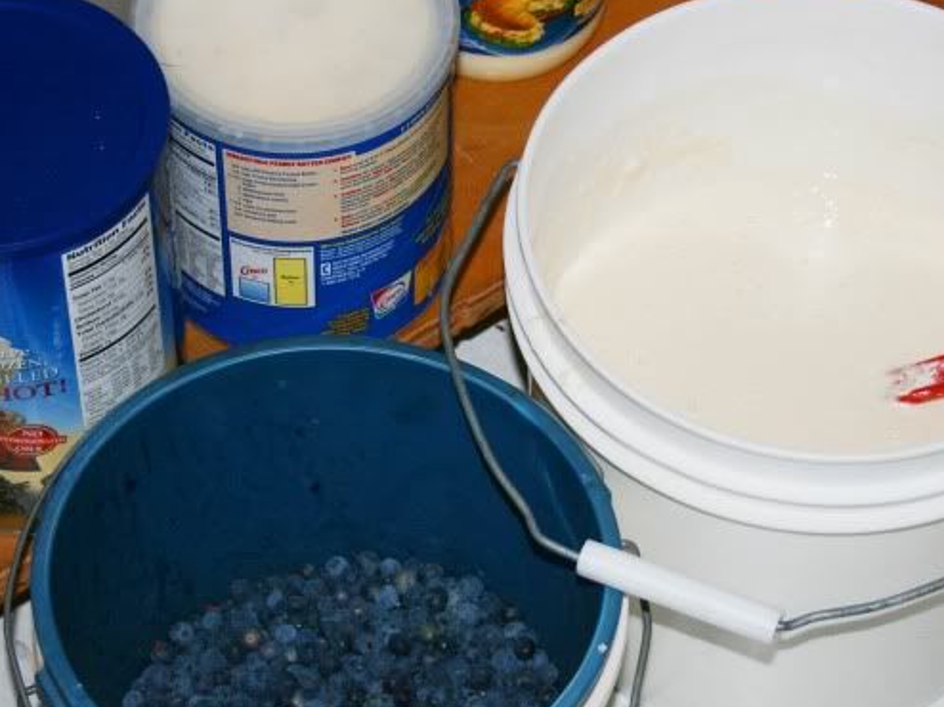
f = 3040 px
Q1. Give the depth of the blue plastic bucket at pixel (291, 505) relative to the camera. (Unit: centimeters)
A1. 147.2 cm

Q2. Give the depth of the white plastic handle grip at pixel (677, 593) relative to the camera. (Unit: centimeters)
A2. 131.1 cm

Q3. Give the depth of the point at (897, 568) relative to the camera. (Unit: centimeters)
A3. 137.6 cm

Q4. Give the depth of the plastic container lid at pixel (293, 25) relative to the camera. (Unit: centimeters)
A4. 143.2 cm

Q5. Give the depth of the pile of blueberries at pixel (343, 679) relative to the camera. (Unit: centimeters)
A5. 144.2 cm

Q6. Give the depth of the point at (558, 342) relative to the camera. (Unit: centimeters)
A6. 137.2 cm

